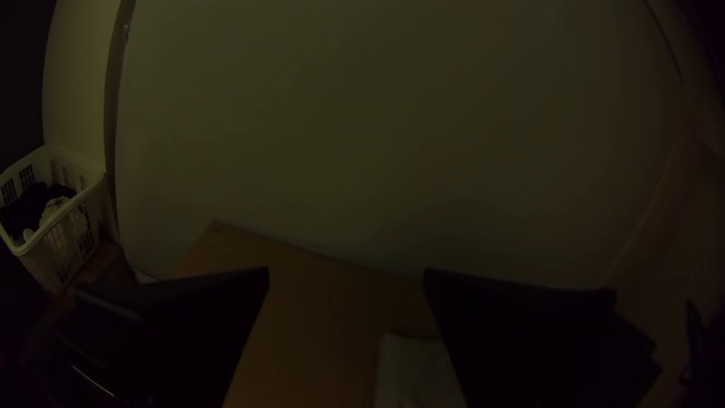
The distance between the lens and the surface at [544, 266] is 65.4 cm.
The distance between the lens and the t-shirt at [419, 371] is 40.7 cm.
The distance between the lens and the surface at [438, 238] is 59.6 cm.
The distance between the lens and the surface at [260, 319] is 41.4 cm.
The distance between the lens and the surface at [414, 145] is 48.7 cm.
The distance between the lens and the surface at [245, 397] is 28.1 cm.
